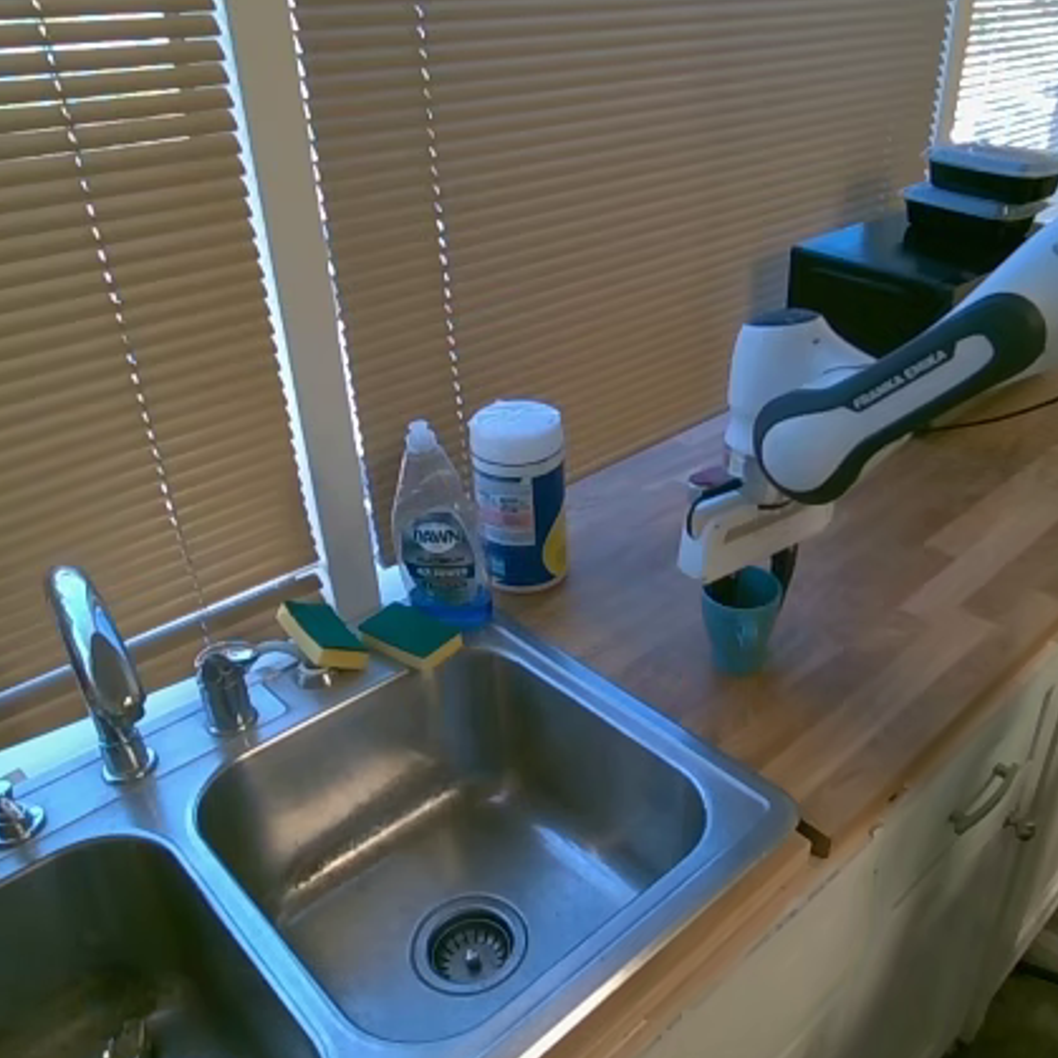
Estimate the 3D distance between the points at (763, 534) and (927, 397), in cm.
28.8
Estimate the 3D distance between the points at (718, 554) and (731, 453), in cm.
9.9
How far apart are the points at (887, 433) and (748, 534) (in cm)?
24.2
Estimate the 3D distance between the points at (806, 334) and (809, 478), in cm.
15.3
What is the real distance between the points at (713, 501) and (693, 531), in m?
0.035
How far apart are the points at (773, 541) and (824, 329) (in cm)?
23.1
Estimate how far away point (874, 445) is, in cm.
80.9
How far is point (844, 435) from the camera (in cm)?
81.6
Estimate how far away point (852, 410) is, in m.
0.807
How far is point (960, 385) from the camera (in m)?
0.759
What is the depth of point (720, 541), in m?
0.989
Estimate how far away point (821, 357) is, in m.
0.916
